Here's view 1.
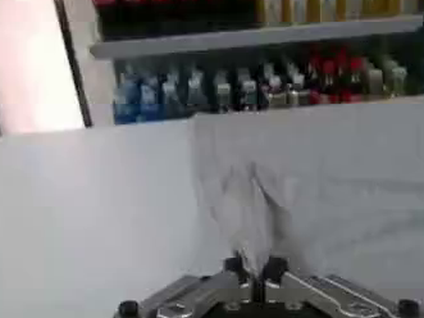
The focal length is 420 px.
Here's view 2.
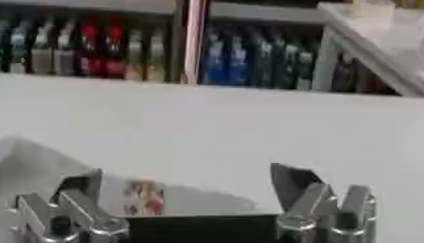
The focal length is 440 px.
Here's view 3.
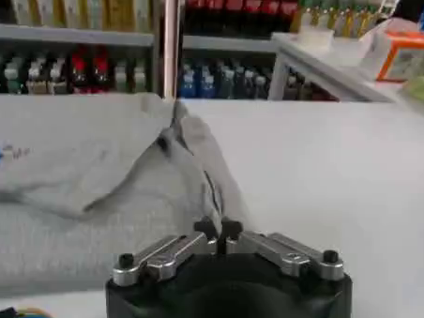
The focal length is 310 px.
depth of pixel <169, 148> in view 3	303 mm
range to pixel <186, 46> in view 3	1105 mm
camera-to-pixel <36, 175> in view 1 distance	358 mm
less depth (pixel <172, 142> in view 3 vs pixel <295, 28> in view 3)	Pixel <172, 142> in view 3
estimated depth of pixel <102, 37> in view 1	1154 mm
